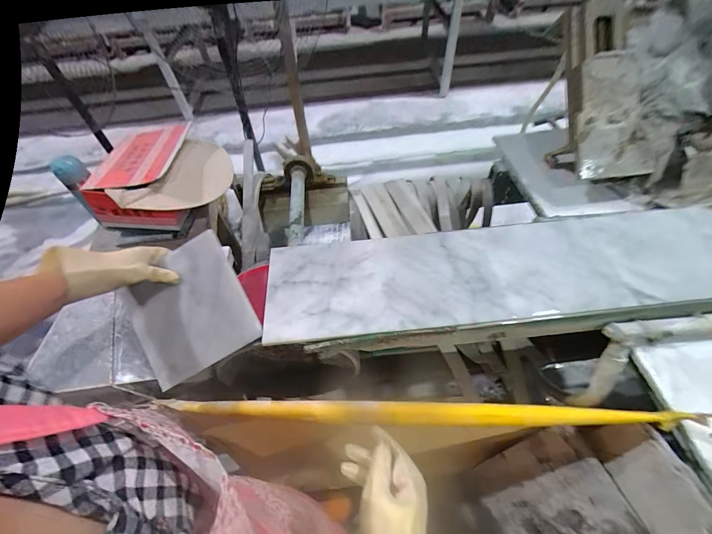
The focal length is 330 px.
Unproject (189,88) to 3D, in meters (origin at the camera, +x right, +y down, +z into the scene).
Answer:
(-1.041, -1.113, 2.045)

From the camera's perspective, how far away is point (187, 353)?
1.764ft

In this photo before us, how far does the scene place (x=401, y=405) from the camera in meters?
0.515

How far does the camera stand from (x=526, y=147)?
3.477 feet

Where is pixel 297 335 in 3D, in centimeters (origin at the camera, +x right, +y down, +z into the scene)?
(-9.3, 10.8, 51.6)

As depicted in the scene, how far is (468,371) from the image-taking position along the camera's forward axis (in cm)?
76.3

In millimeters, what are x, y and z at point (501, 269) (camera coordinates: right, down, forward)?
(260, 5, 586)

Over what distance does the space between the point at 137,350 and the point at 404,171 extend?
6.450 feet

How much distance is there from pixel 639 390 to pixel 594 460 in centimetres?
14.0

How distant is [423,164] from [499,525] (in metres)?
1.875

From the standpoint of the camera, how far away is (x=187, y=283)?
547 millimetres

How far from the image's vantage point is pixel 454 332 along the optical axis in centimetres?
52.8

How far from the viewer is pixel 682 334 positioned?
558 mm

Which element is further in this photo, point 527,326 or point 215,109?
point 215,109

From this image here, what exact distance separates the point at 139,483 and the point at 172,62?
250.7 cm

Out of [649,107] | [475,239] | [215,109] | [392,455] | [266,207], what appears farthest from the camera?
[215,109]

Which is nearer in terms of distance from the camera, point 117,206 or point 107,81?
point 117,206

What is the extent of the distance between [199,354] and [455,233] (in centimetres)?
50.8

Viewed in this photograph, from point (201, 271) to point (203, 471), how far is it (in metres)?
0.394

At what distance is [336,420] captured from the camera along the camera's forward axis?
1.747ft

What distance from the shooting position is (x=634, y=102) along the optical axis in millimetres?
746

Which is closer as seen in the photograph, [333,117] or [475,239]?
[475,239]

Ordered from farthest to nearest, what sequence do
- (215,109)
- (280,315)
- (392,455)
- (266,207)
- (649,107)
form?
(215,109), (266,207), (649,107), (280,315), (392,455)
